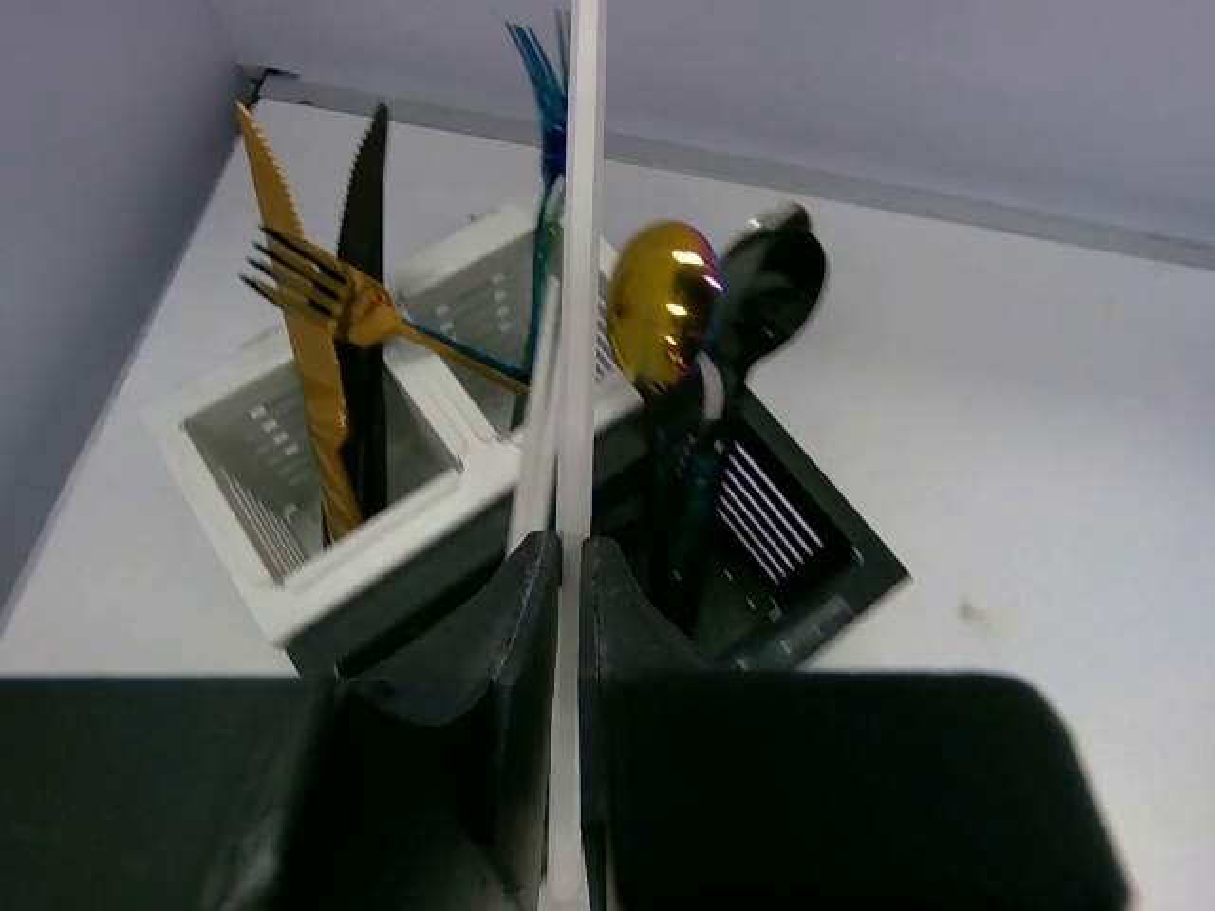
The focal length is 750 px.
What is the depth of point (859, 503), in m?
0.406
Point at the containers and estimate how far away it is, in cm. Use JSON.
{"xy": [380, 541], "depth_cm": 25.3}
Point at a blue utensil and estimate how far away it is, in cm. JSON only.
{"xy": [543, 95], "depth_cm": 27.7}
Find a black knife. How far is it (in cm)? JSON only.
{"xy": [363, 209], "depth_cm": 25.1}
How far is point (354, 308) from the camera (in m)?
0.253
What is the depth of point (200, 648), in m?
0.363
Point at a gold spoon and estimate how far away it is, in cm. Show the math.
Location: (665, 304)
Endpoints: (629, 381), (688, 224)
Apparent span = √((688 − 629)² + (381 − 224)²) = 168 px
Real span ≈ 5.5 cm
Depth = focal length × real span / apparent span = 750 × 5.5 / 168 = 24.6 cm
